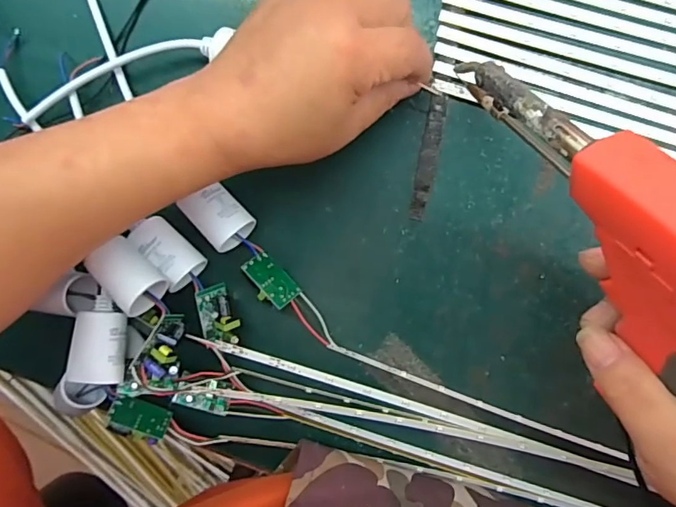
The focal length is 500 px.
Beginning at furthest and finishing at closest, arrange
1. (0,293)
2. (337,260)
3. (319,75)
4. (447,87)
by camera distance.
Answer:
(337,260) > (447,87) > (0,293) > (319,75)

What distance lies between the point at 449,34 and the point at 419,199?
0.318 feet

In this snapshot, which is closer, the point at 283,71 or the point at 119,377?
the point at 283,71

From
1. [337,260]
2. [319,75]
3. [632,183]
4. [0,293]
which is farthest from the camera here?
[337,260]

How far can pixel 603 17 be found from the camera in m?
0.276

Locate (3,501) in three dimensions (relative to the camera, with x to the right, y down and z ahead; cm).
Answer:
(-15.5, 11.5, 24.1)

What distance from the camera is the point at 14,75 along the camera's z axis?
0.349 meters

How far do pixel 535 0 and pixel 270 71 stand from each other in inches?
6.39

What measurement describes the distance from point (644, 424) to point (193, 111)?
0.240m

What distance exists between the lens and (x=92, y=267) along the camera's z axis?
0.998 feet

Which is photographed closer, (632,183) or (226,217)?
(632,183)

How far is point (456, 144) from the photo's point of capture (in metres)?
0.300

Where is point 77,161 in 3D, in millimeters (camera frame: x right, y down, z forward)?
(-119, -42, 236)

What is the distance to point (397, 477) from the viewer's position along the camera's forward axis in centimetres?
28.0

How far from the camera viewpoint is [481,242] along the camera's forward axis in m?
0.302

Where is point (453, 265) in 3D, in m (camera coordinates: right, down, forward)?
(0.072, 0.007, 0.308)

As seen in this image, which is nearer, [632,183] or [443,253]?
[632,183]

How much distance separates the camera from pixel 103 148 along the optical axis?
0.773 feet

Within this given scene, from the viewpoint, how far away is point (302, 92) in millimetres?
228

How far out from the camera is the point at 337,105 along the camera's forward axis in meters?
0.235

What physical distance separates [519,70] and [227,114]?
0.560ft

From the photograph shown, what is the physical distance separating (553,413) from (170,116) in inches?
10.83

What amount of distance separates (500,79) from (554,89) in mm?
71
